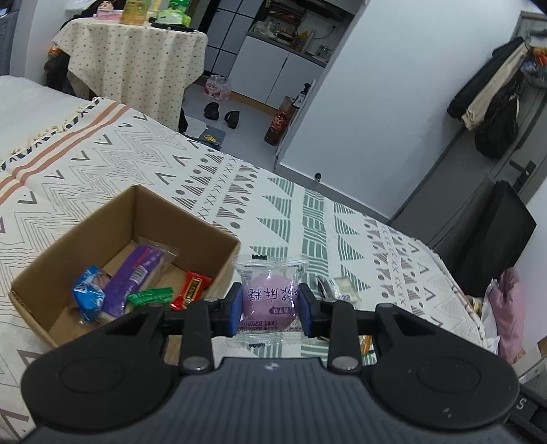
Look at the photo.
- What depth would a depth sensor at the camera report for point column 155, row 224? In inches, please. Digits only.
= 11.6
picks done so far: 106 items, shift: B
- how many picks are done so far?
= 106 items have been picked so far.
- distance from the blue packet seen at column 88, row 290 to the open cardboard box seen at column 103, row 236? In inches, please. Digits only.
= 3.0
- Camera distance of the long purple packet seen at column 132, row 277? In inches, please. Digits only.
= 9.8
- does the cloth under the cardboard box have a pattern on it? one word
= Yes
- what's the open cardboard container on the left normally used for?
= It's normally used for storing or carrying things.
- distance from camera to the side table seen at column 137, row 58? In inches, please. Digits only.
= 22.3
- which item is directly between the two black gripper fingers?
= A clear packet with something purple or pink in it is between the gripper fingers.
